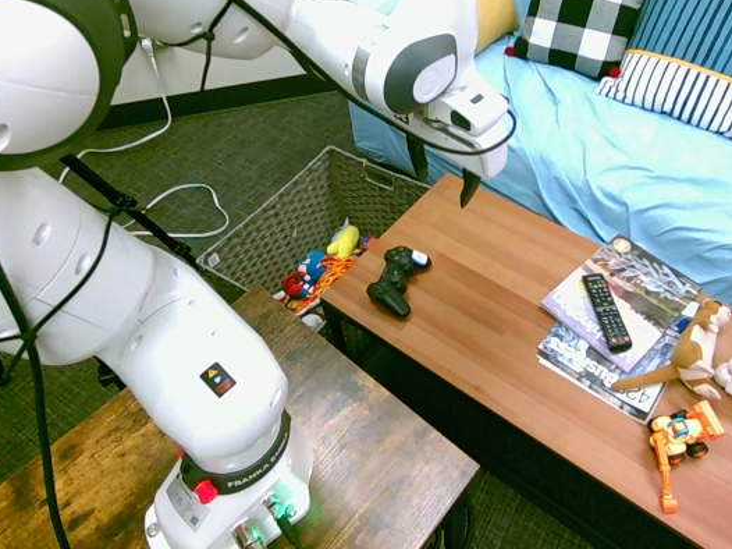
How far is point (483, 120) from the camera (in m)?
0.67
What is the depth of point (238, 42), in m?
0.38
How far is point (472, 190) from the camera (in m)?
0.81
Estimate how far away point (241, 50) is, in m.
0.40
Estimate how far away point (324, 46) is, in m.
0.60
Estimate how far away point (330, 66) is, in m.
0.61
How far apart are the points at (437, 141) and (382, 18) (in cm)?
21.1
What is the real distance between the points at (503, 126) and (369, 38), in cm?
21.5
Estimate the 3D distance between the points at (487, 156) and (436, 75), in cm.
14.9
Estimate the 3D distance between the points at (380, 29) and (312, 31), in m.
0.08
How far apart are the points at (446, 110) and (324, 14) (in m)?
0.18
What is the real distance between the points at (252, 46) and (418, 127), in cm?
39.6
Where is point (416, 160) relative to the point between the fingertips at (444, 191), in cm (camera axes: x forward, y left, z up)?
-1.6, 4.3, 4.7
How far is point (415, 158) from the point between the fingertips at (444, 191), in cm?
7.0
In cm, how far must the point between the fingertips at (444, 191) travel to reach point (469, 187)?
7.8
